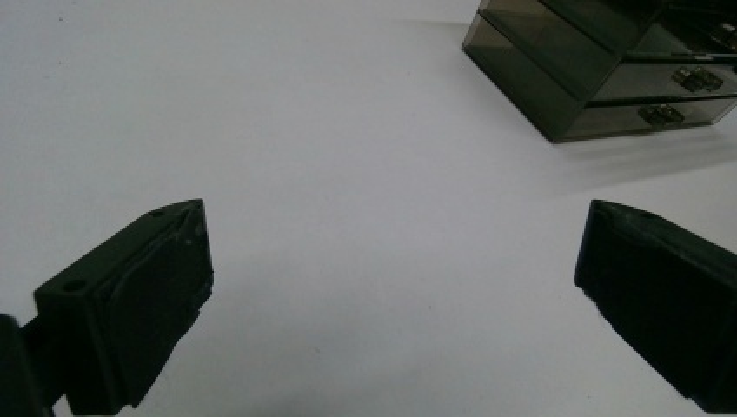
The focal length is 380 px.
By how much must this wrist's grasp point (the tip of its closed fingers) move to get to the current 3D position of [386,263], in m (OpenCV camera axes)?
(-0.001, 0.017, 0.058)

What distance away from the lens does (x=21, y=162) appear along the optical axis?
0.517 feet

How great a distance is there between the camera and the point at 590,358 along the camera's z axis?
16.6cm

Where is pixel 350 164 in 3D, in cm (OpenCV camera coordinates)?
(-1.0, -2.5, 20.8)

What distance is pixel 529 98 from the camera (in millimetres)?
288

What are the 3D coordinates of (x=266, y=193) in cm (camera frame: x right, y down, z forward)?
(-4.9, -0.7, 18.0)

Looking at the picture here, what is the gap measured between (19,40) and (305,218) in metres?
0.188

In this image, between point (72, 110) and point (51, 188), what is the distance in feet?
0.170

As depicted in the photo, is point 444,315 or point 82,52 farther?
point 82,52

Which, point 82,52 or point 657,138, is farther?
point 657,138

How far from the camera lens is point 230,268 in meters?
0.151

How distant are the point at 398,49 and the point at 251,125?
16.4cm

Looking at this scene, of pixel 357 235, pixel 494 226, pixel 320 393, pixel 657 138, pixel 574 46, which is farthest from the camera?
pixel 657 138

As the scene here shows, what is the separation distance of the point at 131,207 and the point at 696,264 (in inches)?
7.15

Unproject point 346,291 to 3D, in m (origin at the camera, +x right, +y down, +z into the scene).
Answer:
(-0.009, 0.034, 0.157)

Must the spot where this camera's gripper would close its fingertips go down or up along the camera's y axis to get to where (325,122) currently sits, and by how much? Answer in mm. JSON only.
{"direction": "up", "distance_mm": 59}

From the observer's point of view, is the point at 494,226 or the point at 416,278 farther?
the point at 494,226

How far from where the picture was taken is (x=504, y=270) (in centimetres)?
18.7

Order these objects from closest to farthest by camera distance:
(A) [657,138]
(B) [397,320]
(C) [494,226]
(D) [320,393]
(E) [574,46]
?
(D) [320,393]
(B) [397,320]
(C) [494,226]
(E) [574,46]
(A) [657,138]

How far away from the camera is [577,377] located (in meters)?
0.158

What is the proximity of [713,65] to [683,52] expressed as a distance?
53 millimetres

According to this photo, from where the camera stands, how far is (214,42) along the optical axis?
25.3 centimetres

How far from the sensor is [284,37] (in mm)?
281

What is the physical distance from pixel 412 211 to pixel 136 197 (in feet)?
0.420

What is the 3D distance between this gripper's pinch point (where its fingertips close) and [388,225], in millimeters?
73

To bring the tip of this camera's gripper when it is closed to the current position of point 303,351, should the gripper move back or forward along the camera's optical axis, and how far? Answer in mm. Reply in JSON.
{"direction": "forward", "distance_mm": 23}

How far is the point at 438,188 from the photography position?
8.44 inches
